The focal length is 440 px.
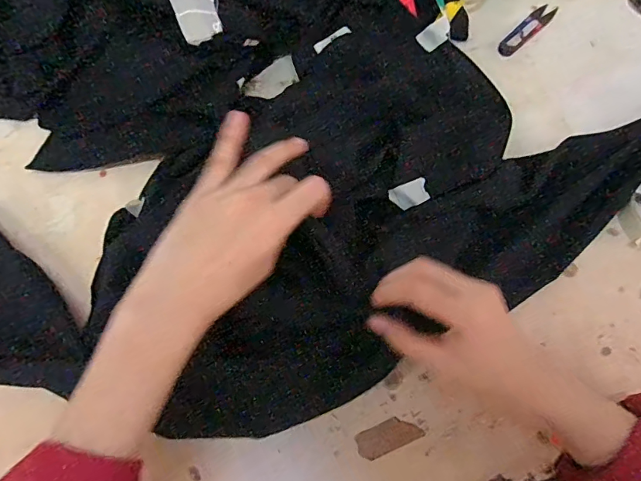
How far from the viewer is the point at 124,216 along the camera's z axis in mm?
421

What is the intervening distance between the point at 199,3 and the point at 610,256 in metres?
0.49

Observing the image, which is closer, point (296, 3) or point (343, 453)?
point (343, 453)

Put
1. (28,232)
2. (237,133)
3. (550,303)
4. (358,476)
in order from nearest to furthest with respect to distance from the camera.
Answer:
(237,133)
(358,476)
(550,303)
(28,232)

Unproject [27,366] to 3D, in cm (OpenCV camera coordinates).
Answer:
(-23.4, 10.2, 35.8)

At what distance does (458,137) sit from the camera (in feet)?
1.54

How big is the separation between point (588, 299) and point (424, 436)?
0.689 feet

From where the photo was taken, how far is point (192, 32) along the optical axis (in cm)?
46.4

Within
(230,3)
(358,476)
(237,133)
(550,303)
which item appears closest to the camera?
(237,133)

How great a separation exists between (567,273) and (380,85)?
281 millimetres

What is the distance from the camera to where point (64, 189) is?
0.47 m

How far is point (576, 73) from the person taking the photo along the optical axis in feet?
1.79

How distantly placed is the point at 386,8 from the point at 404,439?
0.47 meters

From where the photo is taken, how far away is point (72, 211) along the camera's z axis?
46.1 cm

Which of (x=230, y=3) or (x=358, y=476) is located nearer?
(x=358, y=476)

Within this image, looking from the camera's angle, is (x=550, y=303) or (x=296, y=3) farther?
(x=296, y=3)

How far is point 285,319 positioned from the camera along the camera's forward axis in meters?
0.40

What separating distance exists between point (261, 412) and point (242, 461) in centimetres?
4.1

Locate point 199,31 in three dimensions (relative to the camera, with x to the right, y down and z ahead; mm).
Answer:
(-122, -211, 463)

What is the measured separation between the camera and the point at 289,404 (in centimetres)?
37.7

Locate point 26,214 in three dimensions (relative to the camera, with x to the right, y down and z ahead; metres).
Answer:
(-0.297, -0.025, 0.460)

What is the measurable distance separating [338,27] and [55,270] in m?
0.40

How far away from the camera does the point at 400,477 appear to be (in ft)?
1.17
